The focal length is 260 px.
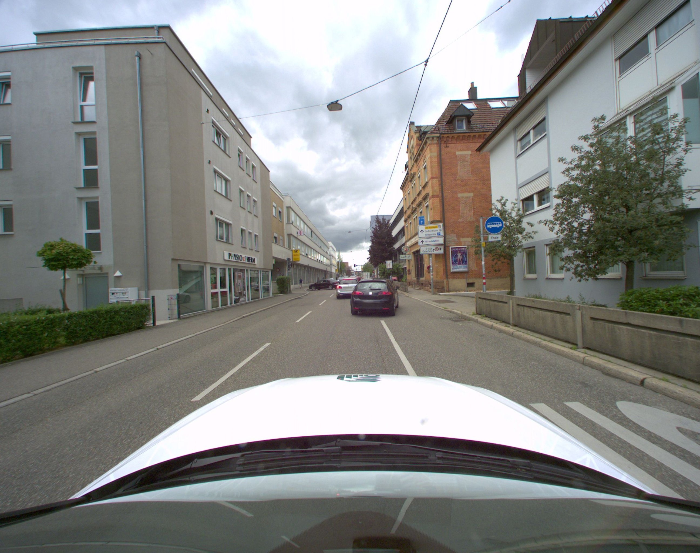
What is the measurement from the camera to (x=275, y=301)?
1869 cm

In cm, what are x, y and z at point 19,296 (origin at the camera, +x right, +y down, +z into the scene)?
(-1425, 89, 1112)

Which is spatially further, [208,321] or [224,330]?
[208,321]

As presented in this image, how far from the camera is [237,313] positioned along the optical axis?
12591 mm

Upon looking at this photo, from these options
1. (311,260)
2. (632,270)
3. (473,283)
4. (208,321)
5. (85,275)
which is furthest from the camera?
(311,260)

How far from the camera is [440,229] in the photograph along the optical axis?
18.5 metres

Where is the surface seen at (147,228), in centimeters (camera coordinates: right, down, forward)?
(-880, -194, 1111)

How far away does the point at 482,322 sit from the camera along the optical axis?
26.2 feet

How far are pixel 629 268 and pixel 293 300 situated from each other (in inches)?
731

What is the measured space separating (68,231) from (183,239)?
449cm

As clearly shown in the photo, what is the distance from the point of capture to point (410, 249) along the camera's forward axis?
1103 inches

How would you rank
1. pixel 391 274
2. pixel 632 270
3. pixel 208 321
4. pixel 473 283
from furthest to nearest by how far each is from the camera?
pixel 391 274 > pixel 473 283 > pixel 208 321 > pixel 632 270

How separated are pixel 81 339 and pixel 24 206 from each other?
9139 millimetres

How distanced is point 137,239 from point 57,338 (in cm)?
582

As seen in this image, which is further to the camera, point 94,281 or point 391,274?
point 391,274

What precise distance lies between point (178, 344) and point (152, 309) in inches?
121

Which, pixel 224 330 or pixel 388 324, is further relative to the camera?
pixel 224 330

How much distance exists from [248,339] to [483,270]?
1735 centimetres

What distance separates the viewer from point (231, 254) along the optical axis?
53.1 feet

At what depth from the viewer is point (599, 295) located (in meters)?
8.49

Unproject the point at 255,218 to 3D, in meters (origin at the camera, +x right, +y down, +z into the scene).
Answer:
(-7.87, -4.36, 20.61)

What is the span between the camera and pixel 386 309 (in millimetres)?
9356

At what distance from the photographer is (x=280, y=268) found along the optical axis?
37809mm
